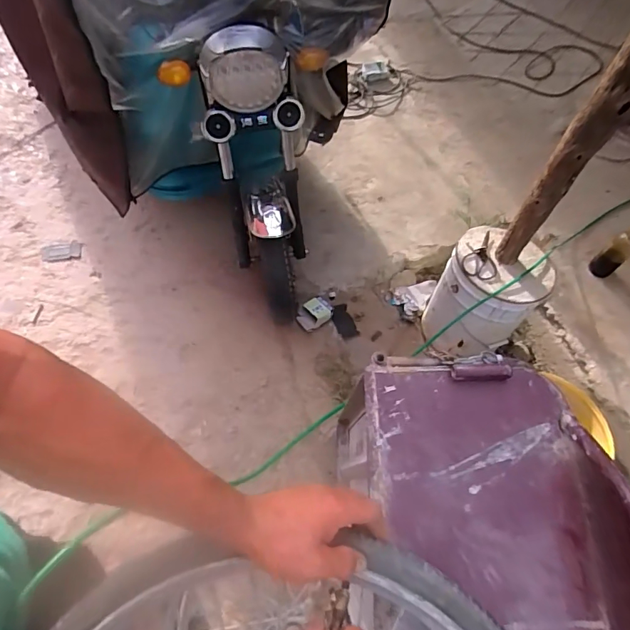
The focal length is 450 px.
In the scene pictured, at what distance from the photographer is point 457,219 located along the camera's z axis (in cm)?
171.2

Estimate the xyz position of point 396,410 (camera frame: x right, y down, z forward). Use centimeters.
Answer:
(10.0, 11.8, 55.6)

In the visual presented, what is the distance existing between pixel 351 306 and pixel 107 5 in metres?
1.107

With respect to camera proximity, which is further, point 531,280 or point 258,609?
point 531,280

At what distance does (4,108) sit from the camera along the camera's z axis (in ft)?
6.903

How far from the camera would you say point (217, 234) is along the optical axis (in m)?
1.777

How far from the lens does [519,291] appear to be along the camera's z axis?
1.277 m

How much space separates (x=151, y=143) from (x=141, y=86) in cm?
17.1

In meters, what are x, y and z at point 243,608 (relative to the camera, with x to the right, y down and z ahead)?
(-0.171, 0.701, 1.078)

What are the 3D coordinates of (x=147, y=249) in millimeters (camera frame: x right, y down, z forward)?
(-661, -257, 1781)

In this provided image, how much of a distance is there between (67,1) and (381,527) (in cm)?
95.0

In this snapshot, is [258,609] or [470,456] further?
[258,609]

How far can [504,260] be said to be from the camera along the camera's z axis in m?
1.304

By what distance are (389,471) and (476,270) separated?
92.2 centimetres

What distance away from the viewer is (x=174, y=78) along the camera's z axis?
41.55 inches

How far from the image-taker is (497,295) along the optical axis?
125.9 centimetres

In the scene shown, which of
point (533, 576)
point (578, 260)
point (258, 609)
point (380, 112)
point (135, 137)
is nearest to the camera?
point (533, 576)

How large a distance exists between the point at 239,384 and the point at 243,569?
0.541 meters

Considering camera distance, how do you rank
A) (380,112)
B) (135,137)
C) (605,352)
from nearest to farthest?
(135,137), (605,352), (380,112)

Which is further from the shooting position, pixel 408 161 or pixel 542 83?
pixel 542 83

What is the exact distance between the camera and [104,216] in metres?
1.813

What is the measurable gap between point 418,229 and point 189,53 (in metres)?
1.018

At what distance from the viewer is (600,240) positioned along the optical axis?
5.651ft
